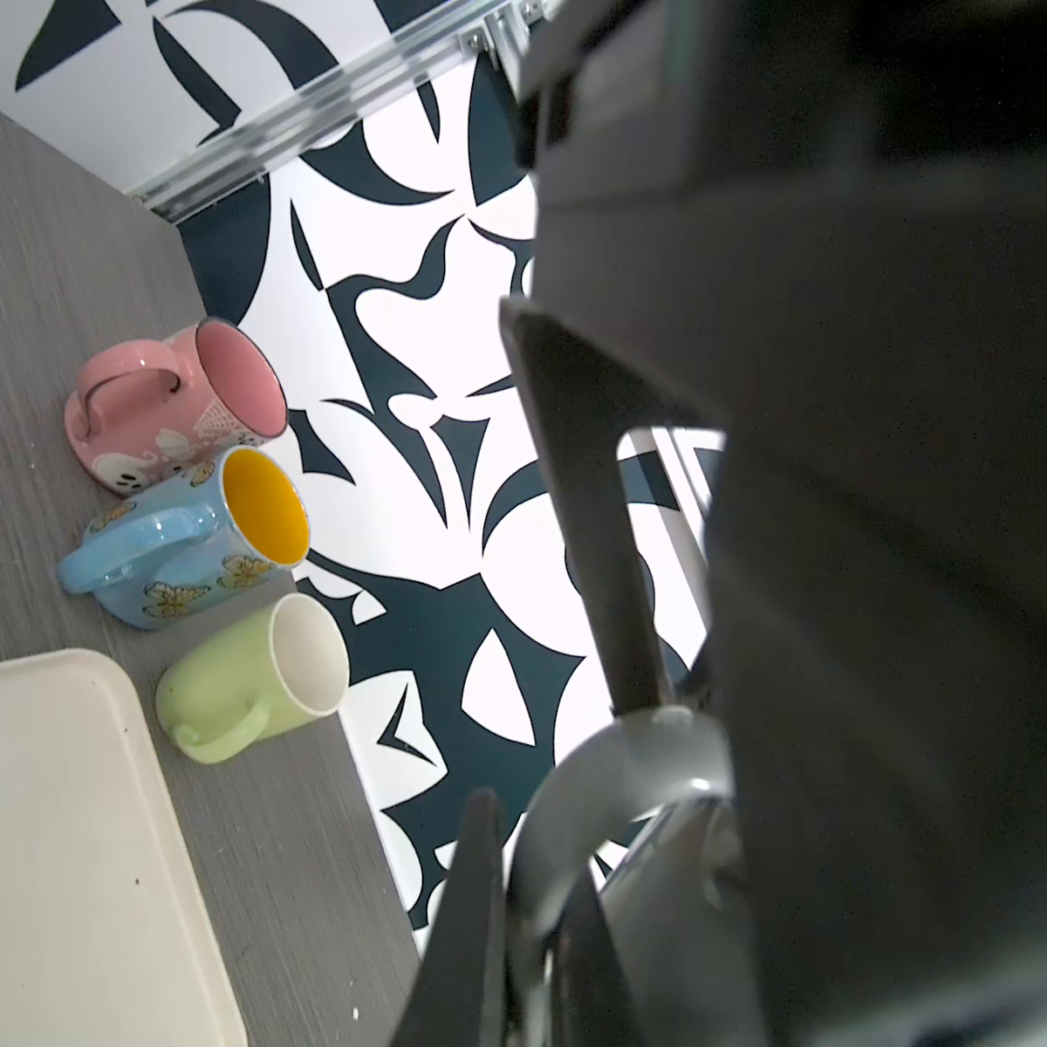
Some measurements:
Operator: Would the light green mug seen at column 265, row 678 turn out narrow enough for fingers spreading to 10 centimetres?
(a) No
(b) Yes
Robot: (b)
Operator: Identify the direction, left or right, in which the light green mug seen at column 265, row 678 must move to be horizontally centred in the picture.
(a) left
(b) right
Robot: (b)
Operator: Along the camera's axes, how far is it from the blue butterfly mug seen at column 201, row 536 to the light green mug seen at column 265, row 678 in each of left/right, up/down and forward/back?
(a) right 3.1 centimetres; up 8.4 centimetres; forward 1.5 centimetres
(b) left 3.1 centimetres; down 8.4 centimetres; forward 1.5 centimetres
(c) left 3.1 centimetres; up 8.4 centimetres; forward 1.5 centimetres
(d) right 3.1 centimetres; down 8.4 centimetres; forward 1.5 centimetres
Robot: (d)
